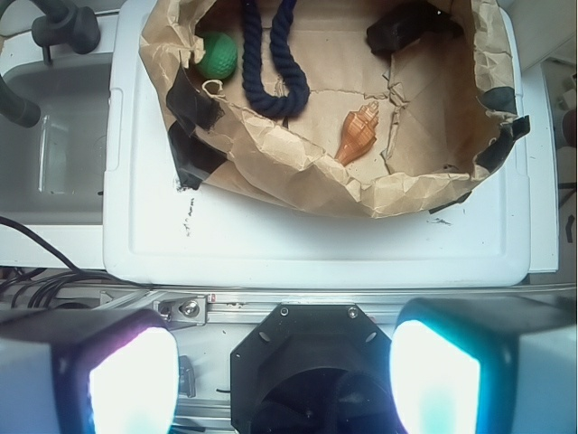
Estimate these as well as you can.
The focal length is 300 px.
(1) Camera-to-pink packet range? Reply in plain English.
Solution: I can't tell, because I don't see any pink packet.
(2) Locate the shell and estimate the distance from the camera (centimeters).
Solution: (358, 133), 26.4 cm
